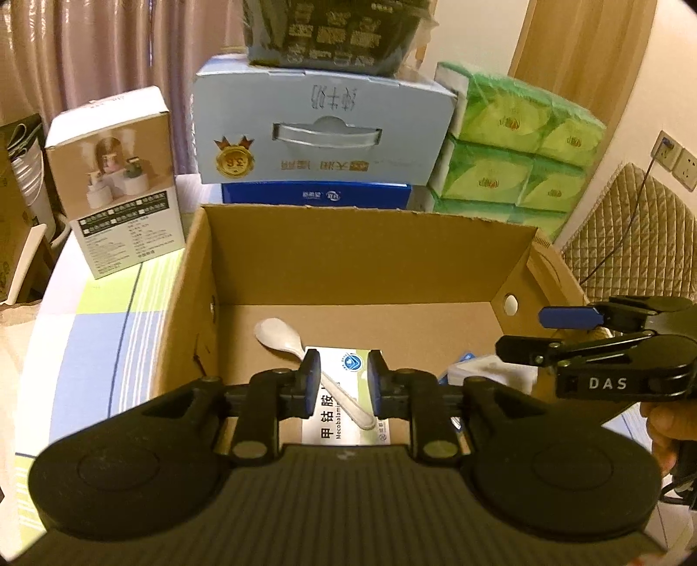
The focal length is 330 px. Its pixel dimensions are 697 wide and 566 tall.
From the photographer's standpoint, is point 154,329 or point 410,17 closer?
point 410,17

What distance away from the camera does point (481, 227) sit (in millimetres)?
289

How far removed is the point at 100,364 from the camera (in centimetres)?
24.7

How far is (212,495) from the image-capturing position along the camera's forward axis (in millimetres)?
45

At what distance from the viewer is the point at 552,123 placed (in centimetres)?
32.2

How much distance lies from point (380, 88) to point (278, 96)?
100 millimetres

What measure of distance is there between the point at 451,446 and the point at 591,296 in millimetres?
962

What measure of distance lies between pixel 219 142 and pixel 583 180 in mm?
510

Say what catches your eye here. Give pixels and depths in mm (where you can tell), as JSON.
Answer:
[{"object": "white plastic spoon", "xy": [279, 338], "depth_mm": 287}, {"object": "white medicine box", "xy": [331, 362], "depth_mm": 276}, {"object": "open cardboard box", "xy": [370, 257], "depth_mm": 299}, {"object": "small translucent plastic tub", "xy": [488, 370]}, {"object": "checked tablecloth", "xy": [109, 313], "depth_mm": 287}, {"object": "green tissue multipack", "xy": [514, 148], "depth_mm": 345}]

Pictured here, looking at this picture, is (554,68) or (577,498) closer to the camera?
(577,498)

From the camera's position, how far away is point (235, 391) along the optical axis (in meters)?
0.091

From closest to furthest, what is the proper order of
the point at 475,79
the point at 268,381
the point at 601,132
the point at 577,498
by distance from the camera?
1. the point at 577,498
2. the point at 268,381
3. the point at 475,79
4. the point at 601,132

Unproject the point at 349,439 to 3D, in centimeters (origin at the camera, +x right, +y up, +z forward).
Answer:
(0.2, -12.6, 23.3)

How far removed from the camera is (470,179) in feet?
1.215

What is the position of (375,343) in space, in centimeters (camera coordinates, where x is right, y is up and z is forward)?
(3.0, -6.6, 32.6)

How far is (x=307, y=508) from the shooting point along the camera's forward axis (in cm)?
4.4

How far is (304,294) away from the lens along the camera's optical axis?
0.327 m

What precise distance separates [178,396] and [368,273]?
9.85 inches
